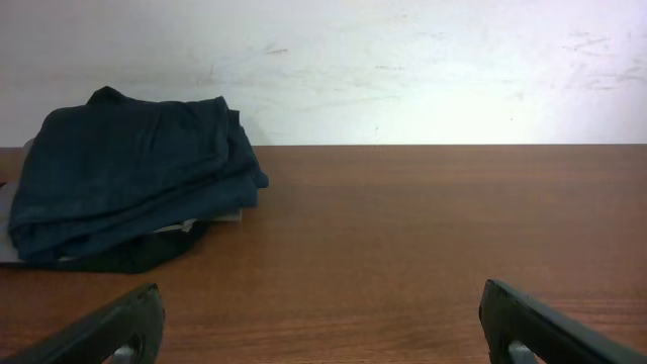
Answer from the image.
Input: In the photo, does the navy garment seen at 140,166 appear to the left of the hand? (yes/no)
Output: yes
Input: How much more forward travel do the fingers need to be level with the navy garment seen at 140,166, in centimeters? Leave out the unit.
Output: 29.0
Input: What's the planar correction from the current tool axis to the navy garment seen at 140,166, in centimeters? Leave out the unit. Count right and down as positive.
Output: -22.3, 8.3
